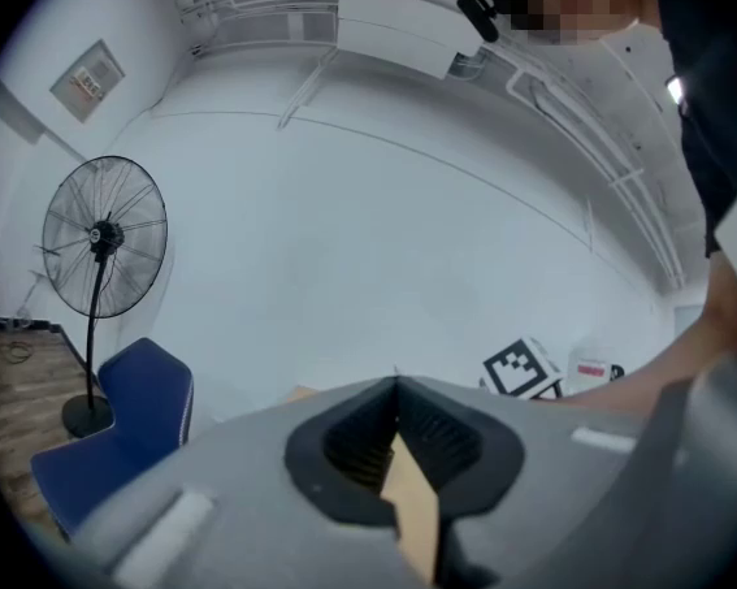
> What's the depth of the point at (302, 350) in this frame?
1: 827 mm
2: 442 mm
1: 827 mm
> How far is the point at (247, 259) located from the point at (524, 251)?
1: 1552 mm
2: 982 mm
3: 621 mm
1: 1552 mm
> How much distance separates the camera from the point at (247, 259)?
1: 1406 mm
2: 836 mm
2: 836 mm
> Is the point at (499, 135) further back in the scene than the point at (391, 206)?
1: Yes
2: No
1: Yes
